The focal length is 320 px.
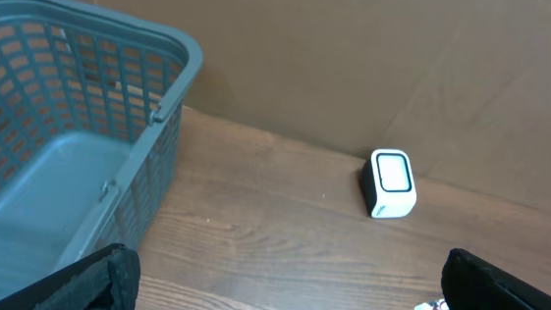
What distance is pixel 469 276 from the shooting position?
8.1cm

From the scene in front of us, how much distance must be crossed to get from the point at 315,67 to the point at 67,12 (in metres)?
0.399

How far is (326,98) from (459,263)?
1.946 feet

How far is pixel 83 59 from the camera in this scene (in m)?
0.489

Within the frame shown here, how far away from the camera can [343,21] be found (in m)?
0.532

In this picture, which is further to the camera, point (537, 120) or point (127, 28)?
point (537, 120)

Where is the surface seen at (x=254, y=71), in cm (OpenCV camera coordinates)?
(-4.2, -17.1, 65.1)

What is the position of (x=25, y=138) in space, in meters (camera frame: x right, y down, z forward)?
(-0.411, -0.027, 0.535)

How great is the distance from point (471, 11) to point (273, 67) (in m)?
0.349

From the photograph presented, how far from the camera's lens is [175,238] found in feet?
1.797

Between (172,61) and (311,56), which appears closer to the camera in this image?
(172,61)

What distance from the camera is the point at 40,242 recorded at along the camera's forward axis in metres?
0.501

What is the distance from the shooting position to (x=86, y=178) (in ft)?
1.907

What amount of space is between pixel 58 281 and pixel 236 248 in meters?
0.505

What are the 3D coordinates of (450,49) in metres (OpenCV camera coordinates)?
(0.295, -0.178, 0.522)

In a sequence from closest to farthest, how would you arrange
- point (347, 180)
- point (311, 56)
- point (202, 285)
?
point (202, 285) < point (311, 56) < point (347, 180)

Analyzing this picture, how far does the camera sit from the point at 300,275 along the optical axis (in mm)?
549

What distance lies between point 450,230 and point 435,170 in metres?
0.141

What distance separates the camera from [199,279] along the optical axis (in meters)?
0.514

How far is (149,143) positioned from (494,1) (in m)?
0.517

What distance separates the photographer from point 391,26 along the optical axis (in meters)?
0.518

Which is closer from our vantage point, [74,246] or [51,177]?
[74,246]

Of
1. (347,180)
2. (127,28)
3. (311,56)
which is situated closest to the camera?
(127,28)
